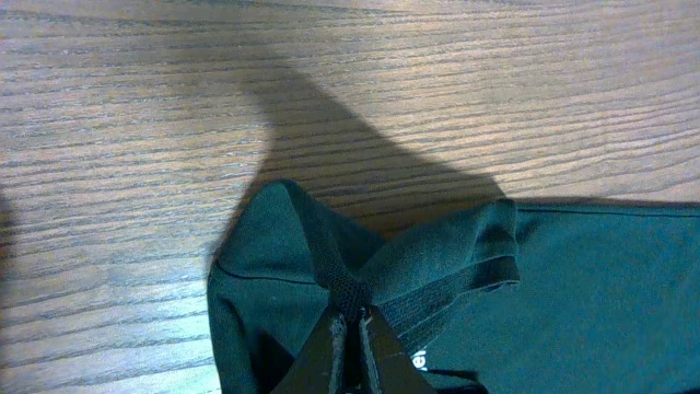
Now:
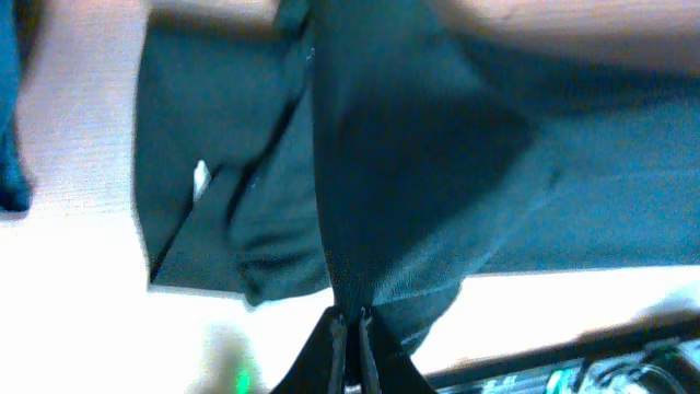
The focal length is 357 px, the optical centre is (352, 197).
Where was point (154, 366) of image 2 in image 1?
out of view
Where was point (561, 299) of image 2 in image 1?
out of view
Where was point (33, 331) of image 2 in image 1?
out of view
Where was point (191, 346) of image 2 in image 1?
out of view
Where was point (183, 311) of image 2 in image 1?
out of view
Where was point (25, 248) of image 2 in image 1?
out of view
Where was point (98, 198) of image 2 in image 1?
out of view
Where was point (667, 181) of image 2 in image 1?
out of view
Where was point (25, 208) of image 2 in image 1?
out of view
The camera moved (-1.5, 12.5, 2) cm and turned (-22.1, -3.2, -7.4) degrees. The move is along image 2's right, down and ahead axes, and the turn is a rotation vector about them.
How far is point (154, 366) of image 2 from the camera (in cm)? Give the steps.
Same point in image 1: out of view, so can't triangulate
Estimated depth ≈ 31.9 cm
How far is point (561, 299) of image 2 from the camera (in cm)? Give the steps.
Same point in image 1: out of view, so can't triangulate
Estimated depth ≈ 38.6 cm
